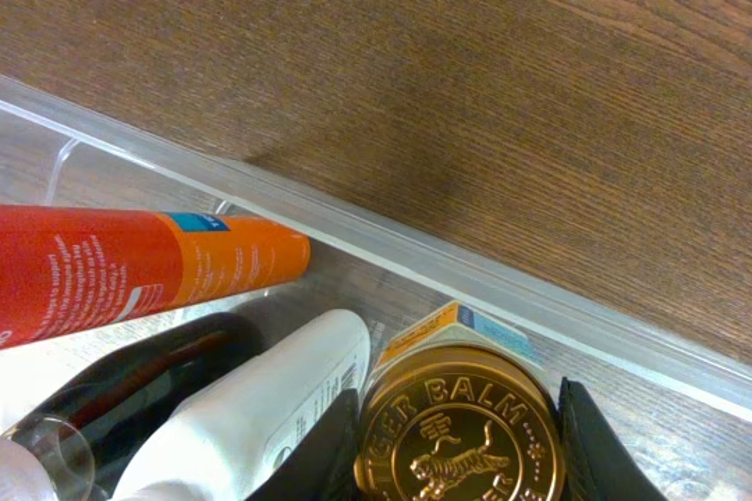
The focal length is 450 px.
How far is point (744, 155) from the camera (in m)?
0.163
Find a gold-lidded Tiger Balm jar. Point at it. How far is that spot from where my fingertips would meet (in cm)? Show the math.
Where the fingertips would meet: pixel (430, 415), depth ≈ 9.5 cm
Gold-lidded Tiger Balm jar: pixel (458, 432), depth ≈ 7.5 cm
Forward = object depth − fingertip depth = 7.5 − 9.5 = -2.0 cm
Right of the fingertips ≈ 0.5 cm
Down from the fingertips ≈ -0.5 cm
Distance = √(forward² + right² + down²) = √((-2.0)² + 0.5² + (-0.5)²) = 2.1 cm
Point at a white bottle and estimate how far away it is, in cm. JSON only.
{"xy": [262, 416], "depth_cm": 10.7}
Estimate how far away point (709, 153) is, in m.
0.165
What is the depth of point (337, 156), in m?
0.188
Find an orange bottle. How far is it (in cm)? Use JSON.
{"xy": [130, 272], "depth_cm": 9.8}
